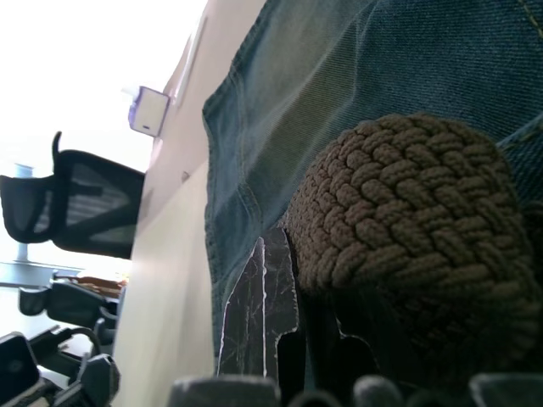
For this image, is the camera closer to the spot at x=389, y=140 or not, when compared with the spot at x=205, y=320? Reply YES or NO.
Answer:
YES
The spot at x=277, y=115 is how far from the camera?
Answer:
The camera is 224 mm from the spot at x=277, y=115.
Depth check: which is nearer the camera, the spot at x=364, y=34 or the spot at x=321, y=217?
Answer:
Pretty sure it's the spot at x=321, y=217.
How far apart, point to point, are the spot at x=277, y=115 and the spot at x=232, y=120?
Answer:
I'd say 95 mm.
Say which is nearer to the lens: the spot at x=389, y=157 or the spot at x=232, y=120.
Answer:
Looks like the spot at x=389, y=157.
